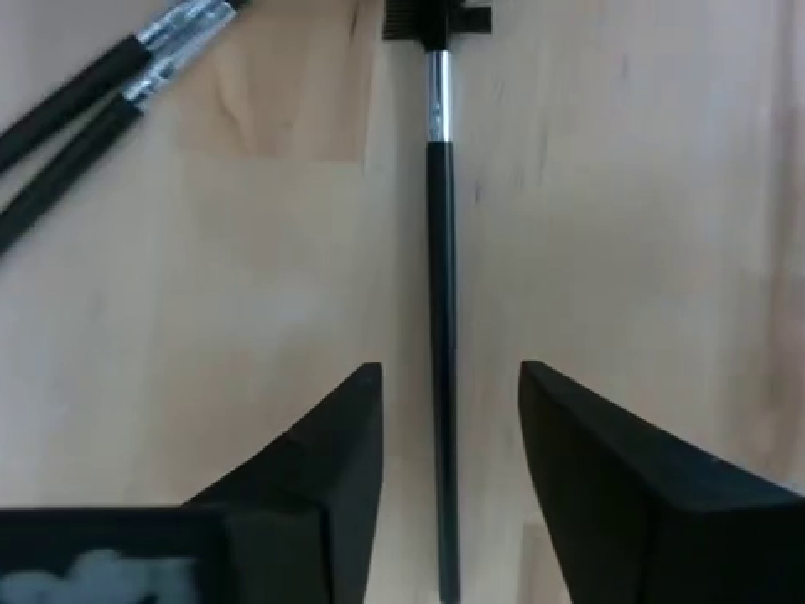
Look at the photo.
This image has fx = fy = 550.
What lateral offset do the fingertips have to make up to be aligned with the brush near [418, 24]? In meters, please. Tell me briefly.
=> Close to 0.008 meters left.
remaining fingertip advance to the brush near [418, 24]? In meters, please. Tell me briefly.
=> The brush near [418, 24]: 0.043 meters.
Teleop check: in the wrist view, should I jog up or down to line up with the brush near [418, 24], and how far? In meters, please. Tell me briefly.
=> Around 0.071 meters up, I think.
